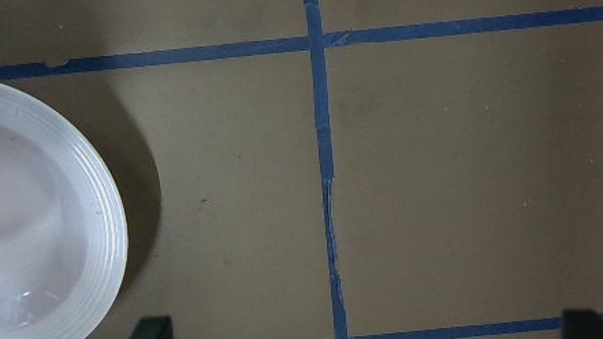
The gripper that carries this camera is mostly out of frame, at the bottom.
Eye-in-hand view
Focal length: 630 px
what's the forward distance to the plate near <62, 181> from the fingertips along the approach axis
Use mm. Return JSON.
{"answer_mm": 289}
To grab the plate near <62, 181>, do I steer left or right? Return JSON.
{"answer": "left"}
